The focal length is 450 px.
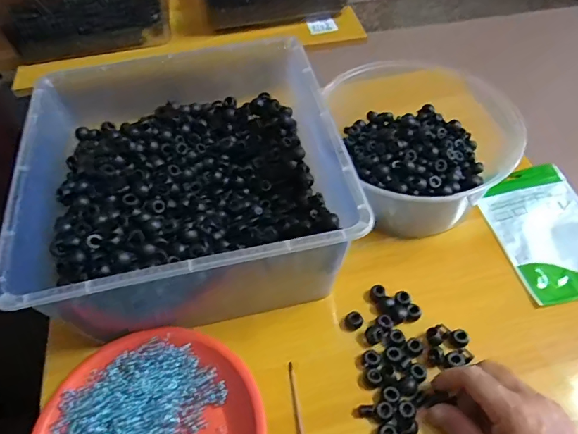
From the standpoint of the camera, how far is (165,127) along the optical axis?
0.52m

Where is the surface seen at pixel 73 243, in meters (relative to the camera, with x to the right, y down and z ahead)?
(-0.199, 0.024, 0.420)

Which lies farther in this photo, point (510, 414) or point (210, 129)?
point (210, 129)

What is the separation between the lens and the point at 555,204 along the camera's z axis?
53.3cm

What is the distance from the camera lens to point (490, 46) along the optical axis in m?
1.51

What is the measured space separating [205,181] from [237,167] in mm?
42

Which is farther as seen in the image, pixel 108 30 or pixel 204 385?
pixel 108 30

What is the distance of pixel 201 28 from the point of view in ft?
2.58

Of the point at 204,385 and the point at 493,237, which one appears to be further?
the point at 493,237

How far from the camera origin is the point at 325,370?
1.449 feet

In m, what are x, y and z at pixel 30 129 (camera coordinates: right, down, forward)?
(-0.255, -0.086, 0.449)

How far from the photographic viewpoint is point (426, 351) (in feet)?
1.44

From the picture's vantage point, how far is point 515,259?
500 mm

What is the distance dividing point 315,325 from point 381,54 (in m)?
1.36

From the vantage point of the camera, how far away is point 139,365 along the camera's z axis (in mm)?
427

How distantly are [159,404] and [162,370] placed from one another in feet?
0.10

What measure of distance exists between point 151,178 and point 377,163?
0.25 meters

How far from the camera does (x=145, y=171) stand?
0.48m

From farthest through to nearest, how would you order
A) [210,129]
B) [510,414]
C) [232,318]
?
1. [210,129]
2. [232,318]
3. [510,414]

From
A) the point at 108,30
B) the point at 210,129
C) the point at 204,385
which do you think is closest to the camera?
the point at 204,385

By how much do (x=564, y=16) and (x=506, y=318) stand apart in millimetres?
1256

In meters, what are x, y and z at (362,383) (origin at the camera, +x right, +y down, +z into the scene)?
(0.070, 0.158, 0.430)

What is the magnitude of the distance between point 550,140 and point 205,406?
1573mm
